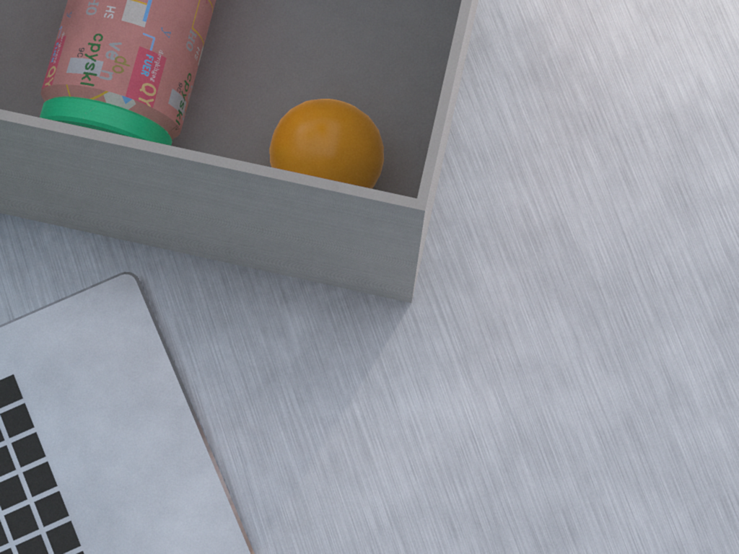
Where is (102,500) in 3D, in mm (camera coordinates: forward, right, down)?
(732, -158, 132)

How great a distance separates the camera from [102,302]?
29.79 inches

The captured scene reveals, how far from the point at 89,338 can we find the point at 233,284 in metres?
0.093

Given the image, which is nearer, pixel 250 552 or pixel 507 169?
pixel 250 552

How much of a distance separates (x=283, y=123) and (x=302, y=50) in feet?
0.290

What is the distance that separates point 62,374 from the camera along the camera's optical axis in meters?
0.748

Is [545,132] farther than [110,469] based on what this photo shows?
Yes

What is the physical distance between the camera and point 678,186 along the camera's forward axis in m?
0.782

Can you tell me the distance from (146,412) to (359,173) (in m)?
0.191

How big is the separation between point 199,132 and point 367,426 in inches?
8.47

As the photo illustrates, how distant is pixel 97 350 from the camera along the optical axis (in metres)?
0.751

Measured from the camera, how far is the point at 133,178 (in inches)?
24.21

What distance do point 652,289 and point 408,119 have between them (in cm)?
18.7

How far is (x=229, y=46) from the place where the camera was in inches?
31.51

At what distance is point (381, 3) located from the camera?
0.806m

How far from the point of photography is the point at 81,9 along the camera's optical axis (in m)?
0.722

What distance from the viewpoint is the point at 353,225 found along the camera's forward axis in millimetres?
608

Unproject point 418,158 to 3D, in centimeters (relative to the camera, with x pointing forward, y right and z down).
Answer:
(78.4, 3.1, -7.5)

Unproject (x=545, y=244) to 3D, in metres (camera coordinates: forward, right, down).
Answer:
(0.775, 0.110, -0.020)

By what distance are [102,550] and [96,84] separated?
0.270 meters

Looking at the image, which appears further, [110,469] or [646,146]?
[646,146]
